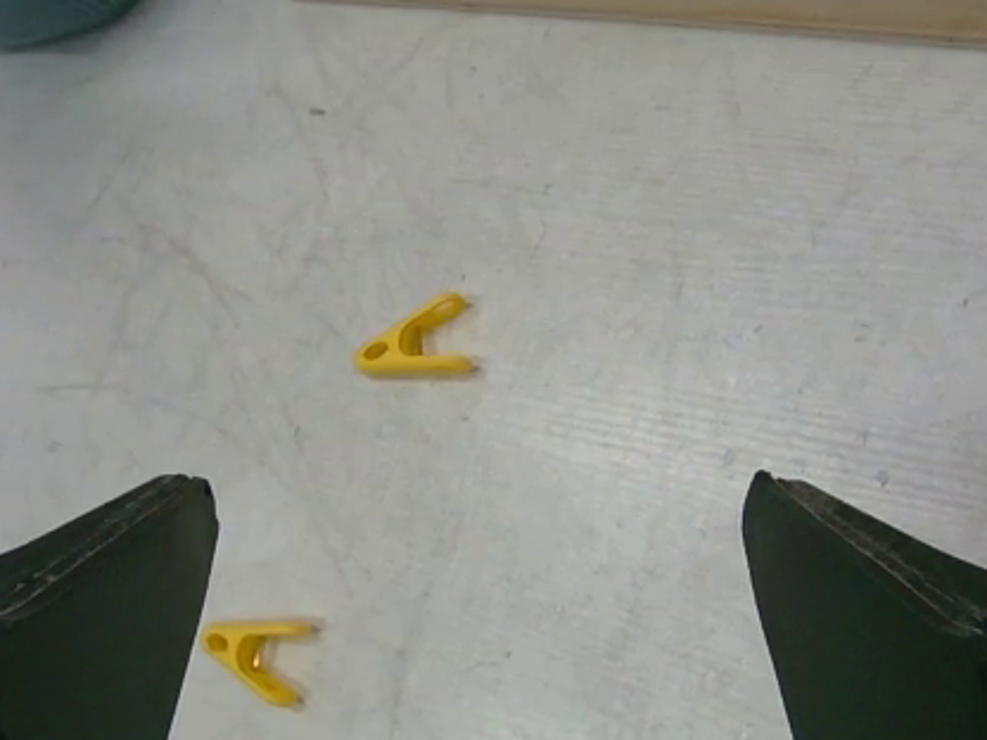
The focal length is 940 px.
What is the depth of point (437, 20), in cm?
46.5
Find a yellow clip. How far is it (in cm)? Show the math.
Location: (238, 643)
Endpoints: (259, 622), (259, 696)
Apparent size = 696 − 622 = 74 px
Physical size ≈ 3.0 cm
Depth = focal length × physical size / apparent size = 940 × 3.0 / 74 = 38.1 cm
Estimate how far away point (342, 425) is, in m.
0.42
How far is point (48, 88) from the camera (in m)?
0.60
